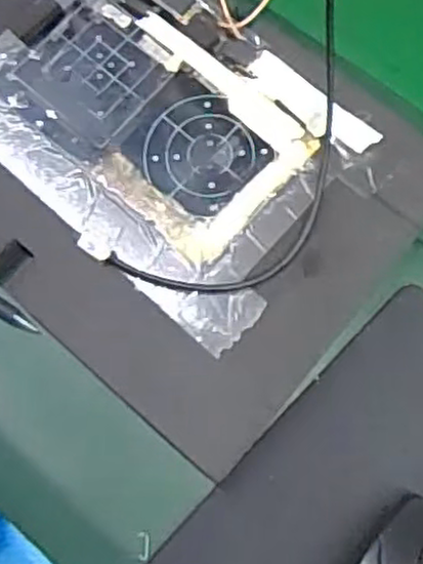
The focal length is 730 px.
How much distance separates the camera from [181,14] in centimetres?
50.9

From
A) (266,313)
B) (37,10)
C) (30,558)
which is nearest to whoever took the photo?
(266,313)

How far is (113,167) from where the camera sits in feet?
1.599

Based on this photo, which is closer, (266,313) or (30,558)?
(266,313)

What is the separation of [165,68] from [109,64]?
40 millimetres

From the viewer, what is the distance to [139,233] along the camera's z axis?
47.6cm

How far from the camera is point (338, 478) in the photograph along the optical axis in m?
0.464

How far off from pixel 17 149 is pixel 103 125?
0.060 metres

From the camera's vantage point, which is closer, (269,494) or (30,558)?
(269,494)

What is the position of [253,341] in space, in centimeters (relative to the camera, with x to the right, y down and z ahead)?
(2.6, 3.7, 46.1)

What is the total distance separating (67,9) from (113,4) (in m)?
0.033

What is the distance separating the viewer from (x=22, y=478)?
1.583 ft

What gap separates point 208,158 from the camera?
1.599ft

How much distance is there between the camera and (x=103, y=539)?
46.8 centimetres

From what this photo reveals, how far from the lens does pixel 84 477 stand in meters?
0.477

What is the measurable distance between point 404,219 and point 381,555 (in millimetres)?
203

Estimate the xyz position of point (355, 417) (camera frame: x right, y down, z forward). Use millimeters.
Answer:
(92, 85, 471)

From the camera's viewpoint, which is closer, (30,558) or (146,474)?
(146,474)

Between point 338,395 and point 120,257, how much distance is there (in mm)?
165

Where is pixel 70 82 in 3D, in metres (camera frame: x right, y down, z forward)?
(-0.100, -0.140, 0.502)

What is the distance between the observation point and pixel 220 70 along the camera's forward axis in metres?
0.500

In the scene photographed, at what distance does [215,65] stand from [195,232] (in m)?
0.123

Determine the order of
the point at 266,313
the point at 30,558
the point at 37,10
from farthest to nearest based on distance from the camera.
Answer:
the point at 30,558 → the point at 37,10 → the point at 266,313
